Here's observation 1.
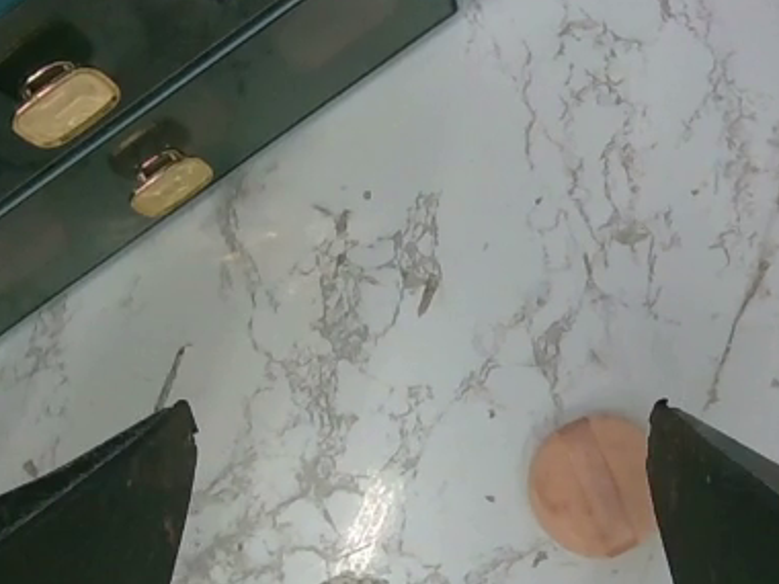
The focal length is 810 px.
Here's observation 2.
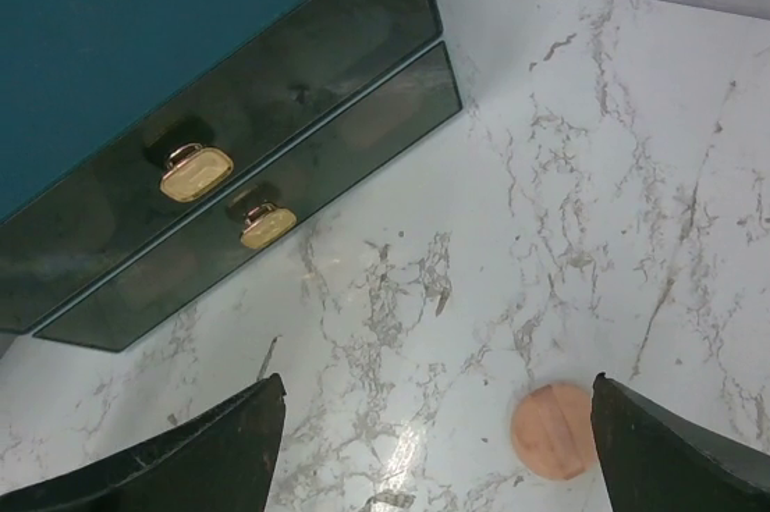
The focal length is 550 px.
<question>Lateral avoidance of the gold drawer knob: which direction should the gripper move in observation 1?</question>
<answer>Right.</answer>
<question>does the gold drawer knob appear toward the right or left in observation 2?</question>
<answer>Left.</answer>
